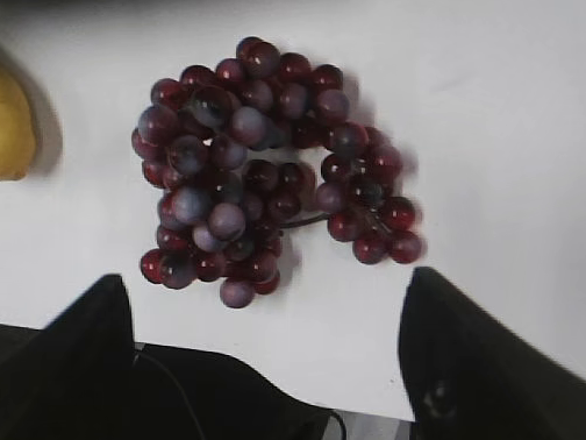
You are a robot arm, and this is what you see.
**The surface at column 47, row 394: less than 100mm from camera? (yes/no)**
yes

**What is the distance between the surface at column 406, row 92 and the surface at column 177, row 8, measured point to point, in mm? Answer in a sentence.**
I'd say 141mm.

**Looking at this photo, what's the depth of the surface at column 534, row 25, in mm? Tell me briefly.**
Approximately 282mm.

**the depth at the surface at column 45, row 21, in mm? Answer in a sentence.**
It's about 350mm away.

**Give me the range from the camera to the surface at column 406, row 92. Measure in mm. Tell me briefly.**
Approximately 303mm.

